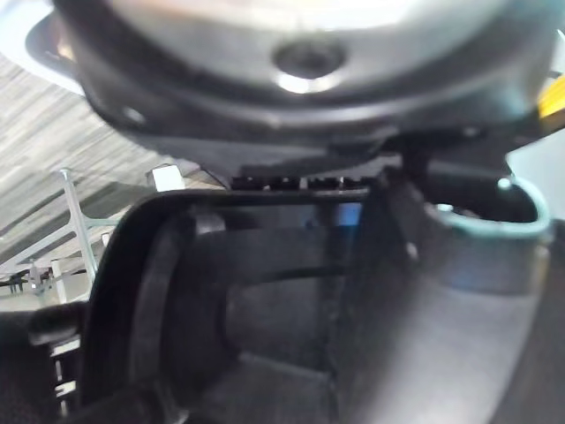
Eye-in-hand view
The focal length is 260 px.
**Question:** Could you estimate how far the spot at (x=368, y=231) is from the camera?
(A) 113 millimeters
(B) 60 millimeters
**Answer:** B

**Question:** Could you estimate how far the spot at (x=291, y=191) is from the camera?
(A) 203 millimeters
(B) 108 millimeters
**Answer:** B

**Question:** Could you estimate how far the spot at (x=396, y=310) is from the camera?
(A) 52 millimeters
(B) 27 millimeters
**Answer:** A

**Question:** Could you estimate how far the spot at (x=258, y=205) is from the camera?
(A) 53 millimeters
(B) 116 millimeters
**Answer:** B

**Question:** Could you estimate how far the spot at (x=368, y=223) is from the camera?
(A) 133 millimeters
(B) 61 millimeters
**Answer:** B

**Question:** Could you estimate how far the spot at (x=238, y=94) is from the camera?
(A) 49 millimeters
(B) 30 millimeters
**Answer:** A

